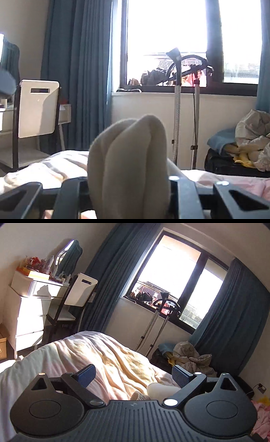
[request] distance from camera to the steamer stand at (x=195, y=116)?
[reply] 1.31 meters
[request] distance from camera to the point at (x=92, y=129)?
[reply] 1.83 meters
[request] distance from camera to the point at (x=27, y=110)?
[reply] 1.18 meters
[request] distance from camera to the point at (x=88, y=137)?
[reply] 1.85 meters
[request] distance from camera to the point at (x=185, y=25)?
[reply] 1.84 meters
[request] distance from camera to the point at (x=180, y=56)?
[reply] 1.35 meters
[request] what is distance of the point at (x=159, y=49) to the camera
[reply] 1.95 meters
